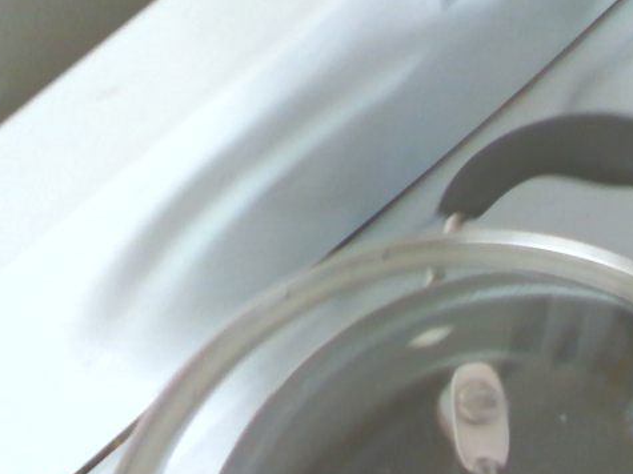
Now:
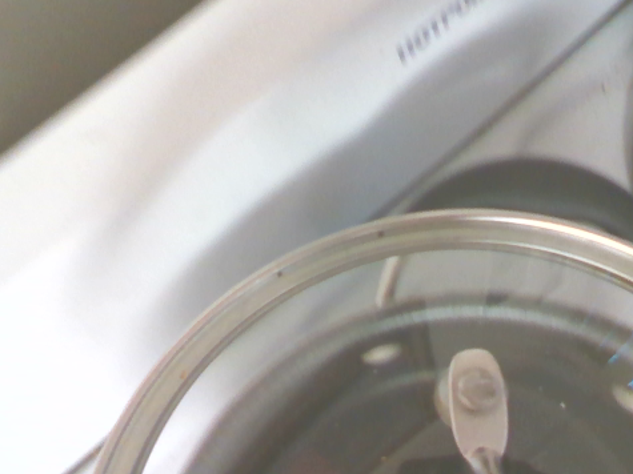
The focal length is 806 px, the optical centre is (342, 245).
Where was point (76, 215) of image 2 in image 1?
[90, 180]
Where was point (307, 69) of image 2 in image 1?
[343, 15]
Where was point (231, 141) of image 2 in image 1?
[259, 97]
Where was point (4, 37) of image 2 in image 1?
out of view
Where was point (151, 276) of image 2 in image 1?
[172, 249]
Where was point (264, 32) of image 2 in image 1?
out of view
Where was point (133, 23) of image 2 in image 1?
out of view
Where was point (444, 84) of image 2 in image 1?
[488, 35]
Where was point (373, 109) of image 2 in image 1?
[413, 63]
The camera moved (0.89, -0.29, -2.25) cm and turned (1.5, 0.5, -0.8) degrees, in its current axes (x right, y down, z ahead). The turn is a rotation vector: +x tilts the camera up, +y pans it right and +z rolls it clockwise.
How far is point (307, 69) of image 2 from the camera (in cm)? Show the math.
Match in image 1: (343, 15)
Lens distortion: small
With the camera's turn undone = (343, 15) rotated by (-1.5, -0.5, 0.8) degrees = (339, 38)
Shift in x = 339 − 307 = 32 px
Pixels from centre = 339 − 342 = -3 px
Depth = (focal length × move right − pixels from centre × move ahead) ÷ shift = (806 × 0.89 − (-3) × (-2.25)) ÷ 32 = (717.34 − 6.75) ÷ 32 = 710.59 ÷ 32 = 22.2 cm
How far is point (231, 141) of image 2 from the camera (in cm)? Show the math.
Match in image 1: (259, 97)
Lens distortion: small
With the camera's turn undone = (259, 97) rotated by (-1.5, -0.5, 0.8) degrees = (254, 117)
Shift in y = 117 − 141 = -24 px
Pixels from centre = 117 − 245 = -128 px
Depth = (focal length × move down − pixels from centre × move ahead) ÷ shift = (806 × (-0.29) − (-128) × (-2.25)) ÷ (-24) = (-233.74 − 288) ÷ (-24) = -521.74 ÷ (-24) = 21.7 cm
